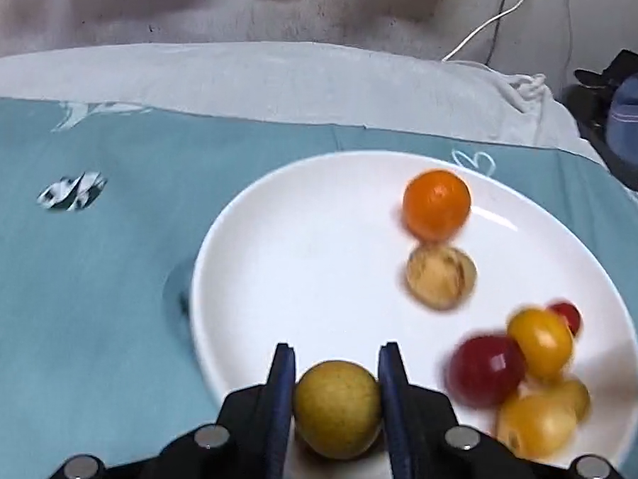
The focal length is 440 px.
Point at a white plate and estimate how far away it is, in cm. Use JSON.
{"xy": [300, 262], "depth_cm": 25.4}
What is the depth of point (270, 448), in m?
0.080
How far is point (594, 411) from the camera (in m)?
0.197
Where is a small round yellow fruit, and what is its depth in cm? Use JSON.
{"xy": [336, 394], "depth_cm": 11.2}
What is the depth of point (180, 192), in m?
0.285
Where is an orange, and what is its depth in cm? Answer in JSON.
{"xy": [439, 201], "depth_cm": 26.6}
